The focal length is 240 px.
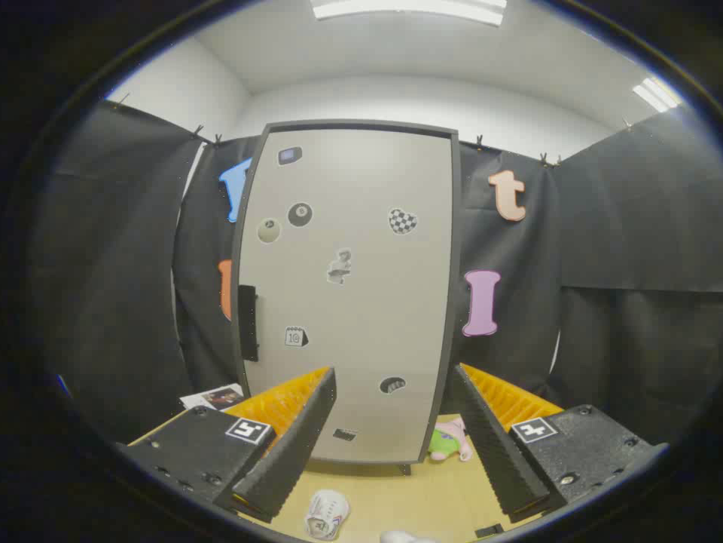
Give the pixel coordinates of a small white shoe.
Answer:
(327, 514)

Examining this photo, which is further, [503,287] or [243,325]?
[503,287]

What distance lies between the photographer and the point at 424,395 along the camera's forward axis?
14.79 inches

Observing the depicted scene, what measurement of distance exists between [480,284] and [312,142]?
37.79 inches

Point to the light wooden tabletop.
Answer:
[411, 494]

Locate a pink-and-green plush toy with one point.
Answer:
(450,441)

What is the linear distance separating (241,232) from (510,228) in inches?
44.55

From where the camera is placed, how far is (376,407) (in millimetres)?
376

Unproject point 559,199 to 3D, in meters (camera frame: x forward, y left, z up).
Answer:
(0.882, -1.002, 0.438)

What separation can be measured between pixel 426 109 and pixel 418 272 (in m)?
1.412

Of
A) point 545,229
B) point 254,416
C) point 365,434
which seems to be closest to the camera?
point 254,416

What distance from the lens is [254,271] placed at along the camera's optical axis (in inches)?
15.30

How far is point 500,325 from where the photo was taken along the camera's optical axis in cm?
104.1

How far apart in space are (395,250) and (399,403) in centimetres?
31.6

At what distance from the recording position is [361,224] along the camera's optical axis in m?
0.388

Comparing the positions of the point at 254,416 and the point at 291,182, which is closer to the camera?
the point at 254,416

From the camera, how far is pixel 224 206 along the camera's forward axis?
107.5cm

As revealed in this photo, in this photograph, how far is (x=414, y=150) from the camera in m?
0.388

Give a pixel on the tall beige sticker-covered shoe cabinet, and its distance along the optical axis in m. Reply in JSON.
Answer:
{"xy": [351, 294], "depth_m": 0.388}

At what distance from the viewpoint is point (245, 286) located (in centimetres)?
38.4

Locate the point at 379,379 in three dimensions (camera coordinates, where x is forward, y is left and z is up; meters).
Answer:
(0.380, -0.027, -0.214)
